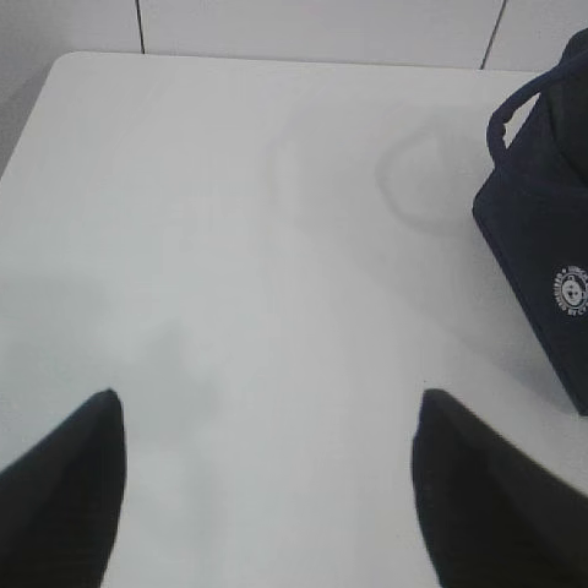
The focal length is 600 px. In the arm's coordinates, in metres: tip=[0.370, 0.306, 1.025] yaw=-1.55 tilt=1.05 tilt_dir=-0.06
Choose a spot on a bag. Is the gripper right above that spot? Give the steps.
Bag: at (582, 282)
Where the gripper would land: below the image
Error right in the image ≈ 0.199 m
Error up in the image ≈ 0.167 m
Image right, in the arm's axes = (cos(yaw), sin(yaw)) = (cos(-1.55), sin(-1.55)) = (0.021, -1.000)
Image up, in the arm's axes = (-sin(yaw), cos(yaw)) = (1.000, 0.021)
Move = error right × image right + error up × image up = 0.199 × (0.021, -1.000) + 0.167 × (1.000, 0.021) = (0.171, -0.195) m
Goal = tip + move = (0.370, 0.306) + (0.171, -0.195) = (0.541, 0.111) m
Distance to move = √(0.171² + (-0.195)²) = 0.259 m
Lined up (within 0.02 m)? 0.259 ≥ 0.02, so no
